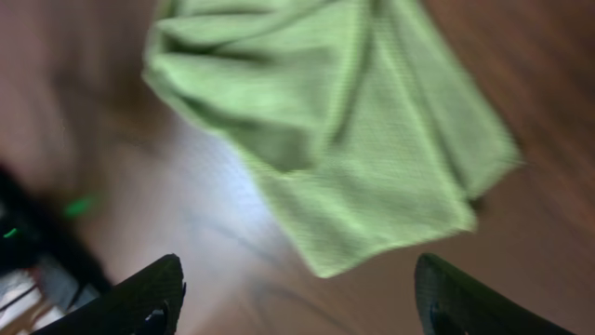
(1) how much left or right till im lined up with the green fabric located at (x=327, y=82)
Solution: 2.2 centimetres to the right or so.
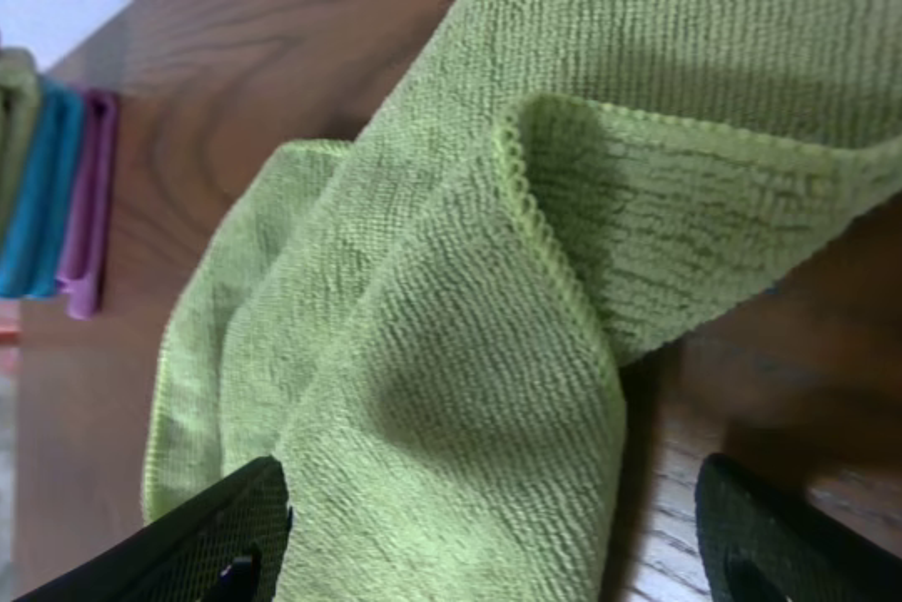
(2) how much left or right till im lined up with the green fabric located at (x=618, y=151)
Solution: 2.0 centimetres to the right or so.
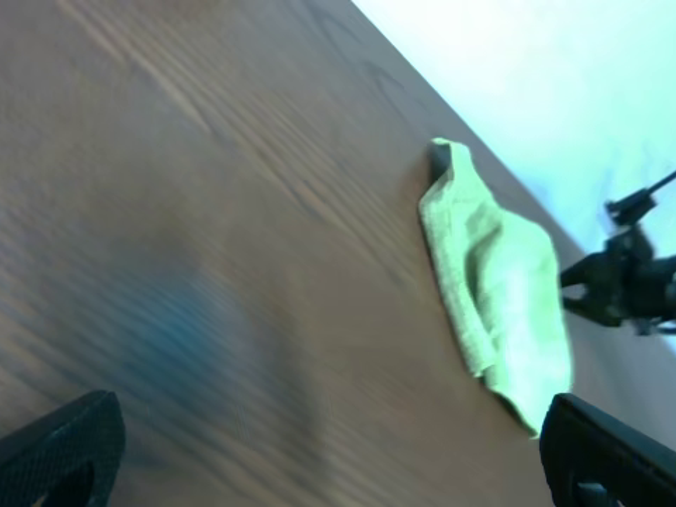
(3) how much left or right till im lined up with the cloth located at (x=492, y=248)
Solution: 14.9 centimetres to the right or so.
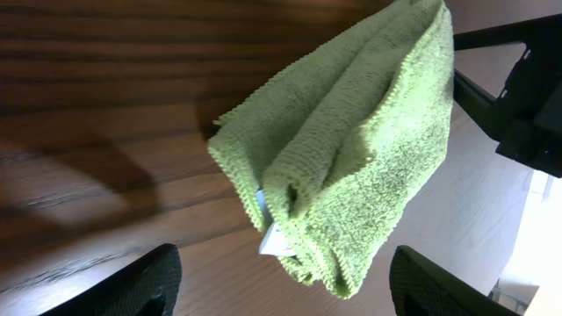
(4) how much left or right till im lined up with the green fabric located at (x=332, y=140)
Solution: 1.9 centimetres to the right or so.
